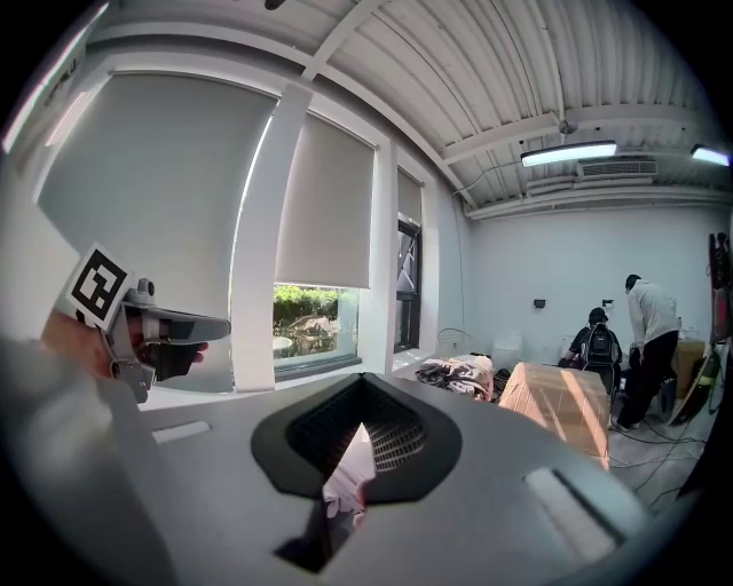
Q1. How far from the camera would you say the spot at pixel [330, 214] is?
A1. 1.22 m

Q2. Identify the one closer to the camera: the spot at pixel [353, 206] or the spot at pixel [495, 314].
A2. The spot at pixel [353, 206]

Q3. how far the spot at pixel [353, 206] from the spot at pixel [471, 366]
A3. 1.46 m

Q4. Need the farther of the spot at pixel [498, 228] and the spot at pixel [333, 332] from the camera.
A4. The spot at pixel [498, 228]

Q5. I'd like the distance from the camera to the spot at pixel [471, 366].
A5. 0.94 m

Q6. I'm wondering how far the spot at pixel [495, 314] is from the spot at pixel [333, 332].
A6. 2.80 m

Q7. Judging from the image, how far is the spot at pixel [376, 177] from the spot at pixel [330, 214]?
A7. 0.68 m

